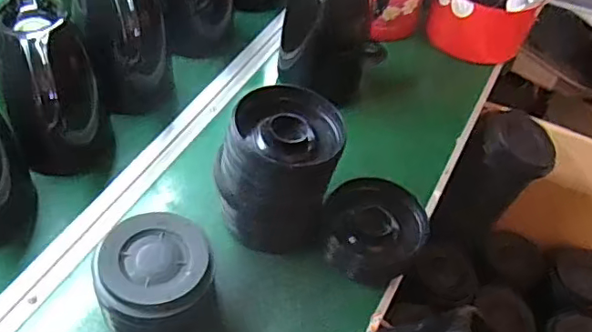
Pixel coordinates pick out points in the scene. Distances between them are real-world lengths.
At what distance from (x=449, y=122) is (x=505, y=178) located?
19.0 centimetres

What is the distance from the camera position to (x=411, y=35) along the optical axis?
1046 mm

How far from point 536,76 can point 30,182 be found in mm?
1349

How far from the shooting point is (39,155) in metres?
0.709

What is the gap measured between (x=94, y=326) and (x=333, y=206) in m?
0.300

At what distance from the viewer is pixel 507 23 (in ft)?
3.087

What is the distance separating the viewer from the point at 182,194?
72.4cm

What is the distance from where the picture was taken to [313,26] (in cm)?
80.1

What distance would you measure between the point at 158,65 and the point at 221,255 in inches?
12.02

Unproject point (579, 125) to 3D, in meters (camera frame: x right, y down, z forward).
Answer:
(0.812, -0.112, 1.660)

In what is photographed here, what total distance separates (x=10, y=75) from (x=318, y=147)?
0.361 metres

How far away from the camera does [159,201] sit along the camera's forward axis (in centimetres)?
71.0

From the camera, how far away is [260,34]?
0.948 metres

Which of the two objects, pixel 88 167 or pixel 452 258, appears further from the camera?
pixel 452 258

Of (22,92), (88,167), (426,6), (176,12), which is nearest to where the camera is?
(22,92)

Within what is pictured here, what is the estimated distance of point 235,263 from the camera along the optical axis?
2.147ft

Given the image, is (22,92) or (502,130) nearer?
(22,92)

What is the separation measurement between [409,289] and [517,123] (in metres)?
0.321

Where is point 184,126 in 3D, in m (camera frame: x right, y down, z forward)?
(-0.157, -0.054, 0.791)

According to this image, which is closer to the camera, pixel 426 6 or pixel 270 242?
pixel 270 242

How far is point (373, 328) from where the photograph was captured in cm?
63.4

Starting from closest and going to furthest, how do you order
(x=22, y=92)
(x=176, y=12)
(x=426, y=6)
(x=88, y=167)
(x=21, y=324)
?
(x=21, y=324) < (x=22, y=92) < (x=88, y=167) < (x=176, y=12) < (x=426, y=6)

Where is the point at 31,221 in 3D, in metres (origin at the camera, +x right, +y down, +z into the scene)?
(-0.330, 0.069, 0.687)
